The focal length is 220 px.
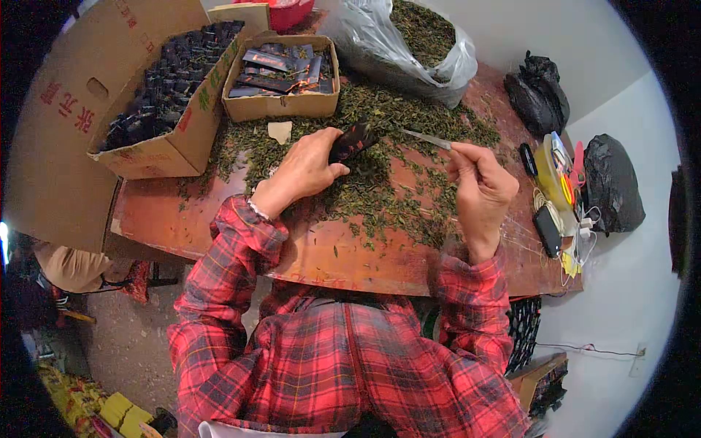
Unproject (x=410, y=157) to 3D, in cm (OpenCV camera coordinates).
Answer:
(13.8, -13.1, 43.5)

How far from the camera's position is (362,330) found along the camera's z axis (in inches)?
12.30

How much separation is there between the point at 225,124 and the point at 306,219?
251mm

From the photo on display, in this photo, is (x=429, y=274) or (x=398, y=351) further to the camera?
(x=429, y=274)

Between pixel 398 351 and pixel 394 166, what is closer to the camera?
pixel 398 351

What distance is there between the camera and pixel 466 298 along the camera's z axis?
279 millimetres

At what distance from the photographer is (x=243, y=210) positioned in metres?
0.259

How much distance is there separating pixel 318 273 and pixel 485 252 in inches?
10.10

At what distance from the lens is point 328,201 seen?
38.4 centimetres

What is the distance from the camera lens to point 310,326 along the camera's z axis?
1.098ft

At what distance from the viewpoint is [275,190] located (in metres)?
0.278

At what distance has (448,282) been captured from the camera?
0.317 metres

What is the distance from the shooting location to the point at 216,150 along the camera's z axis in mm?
360

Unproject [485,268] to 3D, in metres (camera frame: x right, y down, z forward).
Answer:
(0.180, 0.061, 0.240)

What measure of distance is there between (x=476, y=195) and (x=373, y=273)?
0.222 meters

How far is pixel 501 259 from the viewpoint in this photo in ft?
1.414

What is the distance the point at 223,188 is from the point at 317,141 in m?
0.194

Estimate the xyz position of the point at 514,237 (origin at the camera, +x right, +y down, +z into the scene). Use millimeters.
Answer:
(437, 43, 449)

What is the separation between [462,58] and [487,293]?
0.468 m

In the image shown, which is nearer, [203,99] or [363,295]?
[203,99]

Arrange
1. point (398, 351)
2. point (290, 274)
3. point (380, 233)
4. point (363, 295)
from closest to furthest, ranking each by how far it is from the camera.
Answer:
point (398, 351) < point (290, 274) < point (380, 233) < point (363, 295)

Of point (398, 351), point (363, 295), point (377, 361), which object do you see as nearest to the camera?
point (377, 361)

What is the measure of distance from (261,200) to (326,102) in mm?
222
